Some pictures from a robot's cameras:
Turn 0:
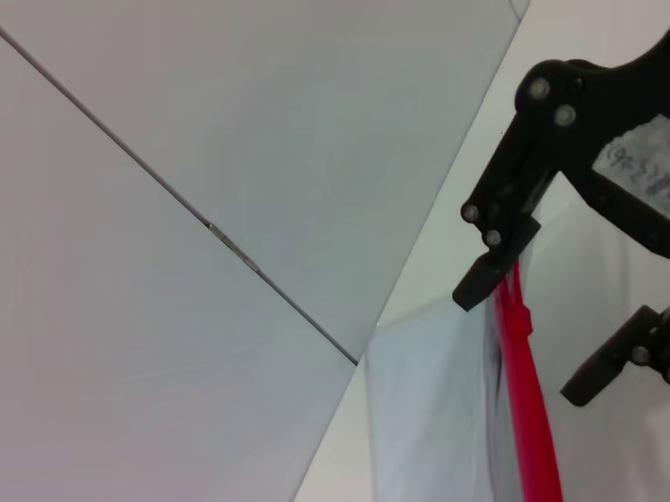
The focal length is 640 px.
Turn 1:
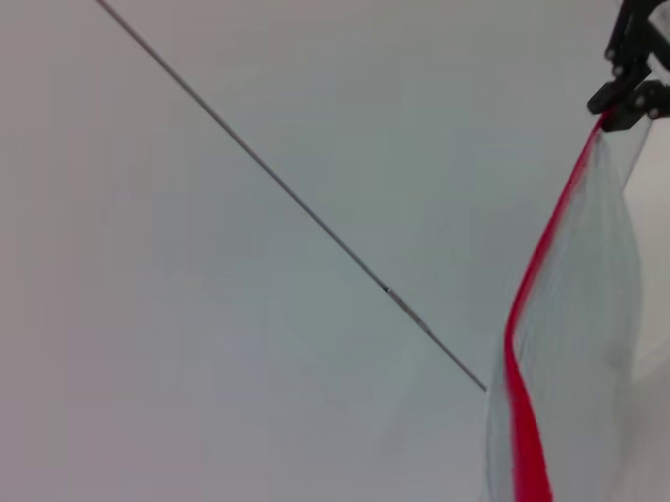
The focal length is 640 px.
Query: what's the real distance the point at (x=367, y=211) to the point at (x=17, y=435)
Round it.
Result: 24 cm.
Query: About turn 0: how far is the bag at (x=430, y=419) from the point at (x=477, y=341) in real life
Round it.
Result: 6 cm.
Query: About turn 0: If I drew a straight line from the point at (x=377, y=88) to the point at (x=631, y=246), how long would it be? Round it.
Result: 22 cm.
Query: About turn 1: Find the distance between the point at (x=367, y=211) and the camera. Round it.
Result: 42 cm.
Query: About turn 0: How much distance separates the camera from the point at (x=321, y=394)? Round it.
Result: 44 cm.
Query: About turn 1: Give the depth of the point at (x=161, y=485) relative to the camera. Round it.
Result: 33 cm.
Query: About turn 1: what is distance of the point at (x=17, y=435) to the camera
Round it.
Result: 30 cm.
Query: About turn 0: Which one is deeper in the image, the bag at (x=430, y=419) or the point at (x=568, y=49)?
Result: The point at (x=568, y=49).
